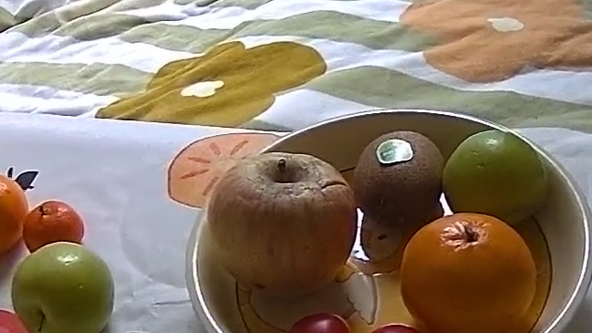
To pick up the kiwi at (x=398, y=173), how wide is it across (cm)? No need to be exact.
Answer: Roughly 5 cm.
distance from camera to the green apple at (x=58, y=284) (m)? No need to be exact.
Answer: 0.31 m, roughly.
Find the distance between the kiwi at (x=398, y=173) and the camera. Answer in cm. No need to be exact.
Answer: I'd estimate 35 cm.
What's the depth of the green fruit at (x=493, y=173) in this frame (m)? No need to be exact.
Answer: Somewhere near 0.33 m.
